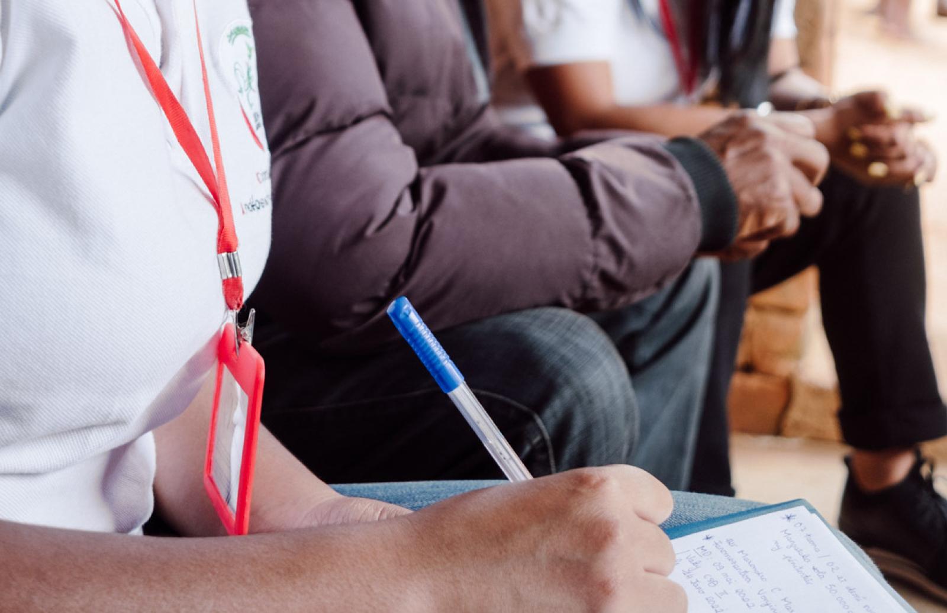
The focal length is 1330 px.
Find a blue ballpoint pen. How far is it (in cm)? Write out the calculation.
Location: (454, 387)
Edges: (394, 302), (523, 480)
Apparent size = √((523 − 394)² + (480 − 302)²) = 220 px
Actual size ≈ 9.8 cm
Depth = focal length × actual size ÷ apparent size = 1330 × 9.8 ÷ 220 = 59.2 cm
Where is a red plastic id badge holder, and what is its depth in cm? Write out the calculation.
Location: (234, 431)
Edges: (230, 534), (232, 323)
Apparent size = √((232 − 230)² + (534 − 323)²) = 211 px
Actual size ≈ 9.5 cm
Depth = focal length × actual size ÷ apparent size = 1330 × 9.5 ÷ 211 = 59.9 cm
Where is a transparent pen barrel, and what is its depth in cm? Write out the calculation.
Location: (489, 434)
Edges: (457, 388), (523, 480)
Apparent size = √((523 − 457)² + (480 − 388)²) = 113 px
Actual size ≈ 5.1 cm
Depth = focal length × actual size ÷ apparent size = 1330 × 5.1 ÷ 113 = 60.0 cm
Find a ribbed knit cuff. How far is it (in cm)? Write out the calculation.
Location: (708, 192)
Edges: (689, 138), (727, 246)
Apparent size = √((727 − 689)² + (246 − 138)²) = 114 px
Actual size ≈ 7.7 cm
Depth = focal length × actual size ÷ apparent size = 1330 × 7.7 ÷ 114 = 89.8 cm
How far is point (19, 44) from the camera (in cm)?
51.3
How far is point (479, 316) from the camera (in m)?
0.830
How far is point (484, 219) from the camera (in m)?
0.817
